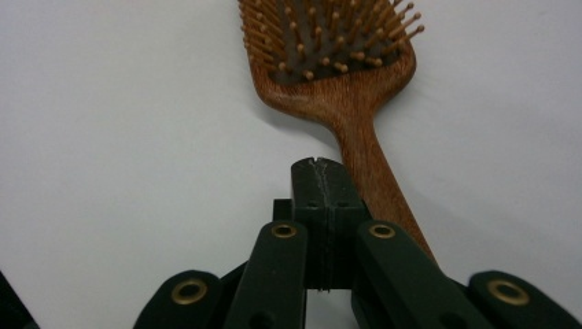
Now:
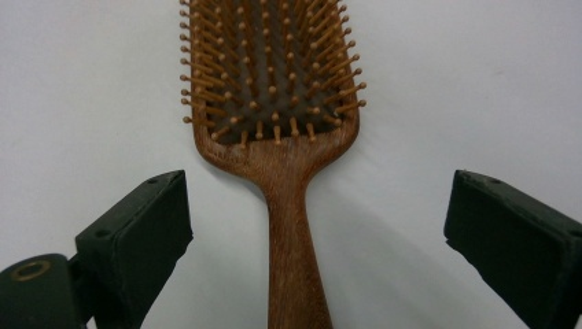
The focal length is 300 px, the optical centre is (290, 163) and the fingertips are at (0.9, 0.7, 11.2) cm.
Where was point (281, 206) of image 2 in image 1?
[352, 132]
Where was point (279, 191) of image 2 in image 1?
[348, 119]
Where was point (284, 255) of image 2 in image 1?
[364, 176]
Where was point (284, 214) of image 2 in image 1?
[357, 139]
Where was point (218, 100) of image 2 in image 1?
[276, 48]
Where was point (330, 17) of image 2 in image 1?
out of view
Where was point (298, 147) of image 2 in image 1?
[360, 80]
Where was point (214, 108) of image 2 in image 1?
[275, 56]
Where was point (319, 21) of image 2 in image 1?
out of view
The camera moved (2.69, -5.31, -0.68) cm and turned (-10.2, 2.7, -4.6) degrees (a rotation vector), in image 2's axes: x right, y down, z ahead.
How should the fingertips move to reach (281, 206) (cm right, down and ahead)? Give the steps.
Same point in image 1: (352, 132)
Lens distortion: small
With the camera's turn undone = (352, 132) rotated by (10.2, -2.7, 4.6) degrees = (344, 82)
Parallax in y = 82 - 206 = -124 px
Pixels from centre = 82 - 163 = -81 px
Depth = (focal length * move down - pixels from centre * move ahead) / parallax = (300 * (-5.31) - (-81) * (-0.68)) / (-124) = (-1593 - 55.08) / (-124) = -1648.08 / (-124) = 13.3 cm
Right of the camera = (x - centre x) * depth / focal length = (281 - 290) * 13.3 / 300 = -0.4 cm
Down from the camera = (y - centre y) * depth / focal length = (206 - 163) * 13.3 / 300 = 1.9 cm
Offset = (right, down, depth) - fingertips = (-0.4, 1.9, 13.3) - (0.9, 0.7, 11.2) = (-1.3, 1.2, 2.1) cm
Between the fingers? no
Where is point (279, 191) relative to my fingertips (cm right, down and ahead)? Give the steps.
Same point in image 1: (348, 119)
Lens distortion: small
With the camera's turn undone = (348, 119) rotated by (10.2, -2.7, 4.6) degrees = (341, 68)
Parallax in y = 68 - 191 = -123 px
Pixels from centre = 68 - 163 = -95 px
Depth = (focal length * move down - pixels from centre * move ahead) / parallax = (300 * (-5.31) - (-95) * (-0.68)) / (-123) = (-1593 - 64.6) / (-123) = -1657.6 / (-123) = 13.5 cm
Right of the camera = (x - centre x) * depth / focal length = (279 - 290) * 13.5 / 300 = -0.5 cm
Down from the camera = (y - centre y) * depth / focal length = (191 - 163) * 13.5 / 300 = 1.3 cm
Offset = (right, down, depth) - fingertips = (-0.5, 1.3, 13.5) - (0.9, 0.7, 11.2) = (-1.4, 0.6, 2.3) cm
Between the fingers? no
